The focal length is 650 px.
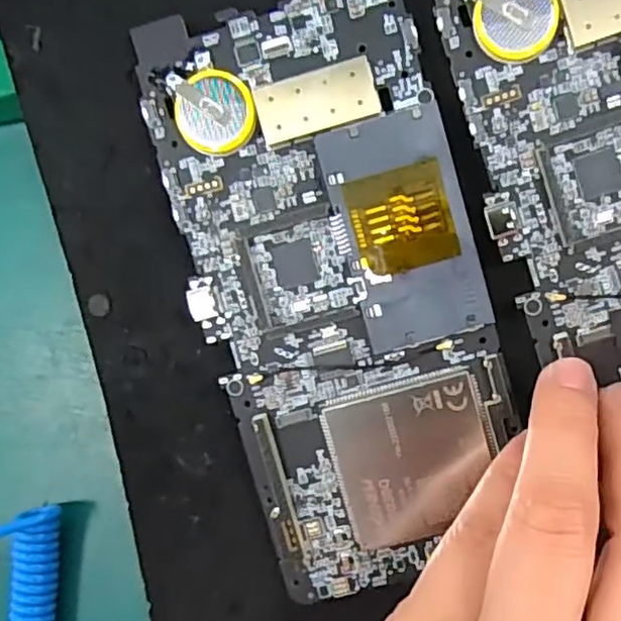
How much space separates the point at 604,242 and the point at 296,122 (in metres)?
0.08

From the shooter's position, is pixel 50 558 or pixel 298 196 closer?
pixel 298 196

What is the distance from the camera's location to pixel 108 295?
0.19 meters

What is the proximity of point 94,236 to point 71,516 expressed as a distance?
8.4 centimetres

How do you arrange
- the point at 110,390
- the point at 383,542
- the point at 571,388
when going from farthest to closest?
the point at 110,390, the point at 383,542, the point at 571,388

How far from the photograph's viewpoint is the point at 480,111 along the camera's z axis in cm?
16.2

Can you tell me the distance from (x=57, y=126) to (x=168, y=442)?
0.09m

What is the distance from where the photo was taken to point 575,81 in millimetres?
157

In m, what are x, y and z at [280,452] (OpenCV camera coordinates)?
(-0.008, 0.038, 0.176)

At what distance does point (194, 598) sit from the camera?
0.19 metres

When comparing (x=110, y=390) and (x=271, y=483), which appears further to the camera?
(x=110, y=390)

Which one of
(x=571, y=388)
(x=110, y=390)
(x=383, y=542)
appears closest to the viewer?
(x=571, y=388)

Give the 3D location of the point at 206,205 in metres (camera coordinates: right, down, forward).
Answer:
(-0.026, -0.027, 0.177)

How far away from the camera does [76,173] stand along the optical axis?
0.19 metres

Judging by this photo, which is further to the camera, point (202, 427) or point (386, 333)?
point (202, 427)

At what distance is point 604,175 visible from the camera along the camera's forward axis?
158 millimetres

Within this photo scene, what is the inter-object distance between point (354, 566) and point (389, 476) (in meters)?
0.03

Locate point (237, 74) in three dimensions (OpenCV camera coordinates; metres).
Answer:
(-0.018, -0.059, 0.172)

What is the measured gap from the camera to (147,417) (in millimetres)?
193

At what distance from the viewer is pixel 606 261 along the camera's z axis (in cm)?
15.9

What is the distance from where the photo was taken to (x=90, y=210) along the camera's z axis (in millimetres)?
192

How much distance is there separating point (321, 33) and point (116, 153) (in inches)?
2.53

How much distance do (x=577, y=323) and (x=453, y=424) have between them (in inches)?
1.63
